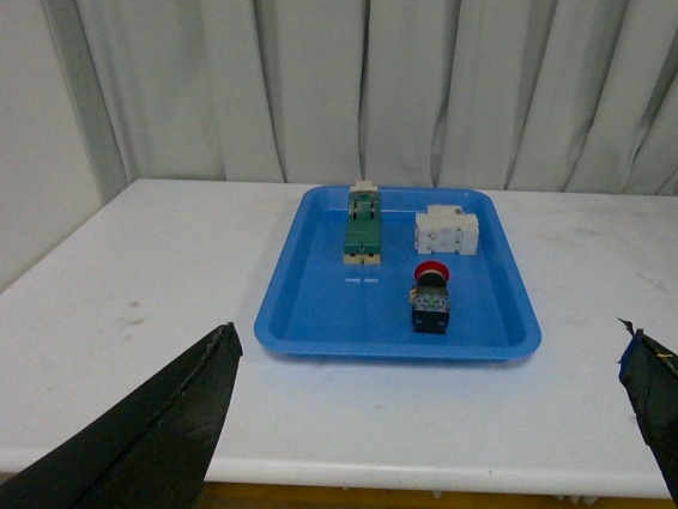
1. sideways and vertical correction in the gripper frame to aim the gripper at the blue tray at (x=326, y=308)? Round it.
7 cm to the left, 26 cm down
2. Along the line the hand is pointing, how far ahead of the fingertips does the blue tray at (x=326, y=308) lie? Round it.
32 cm
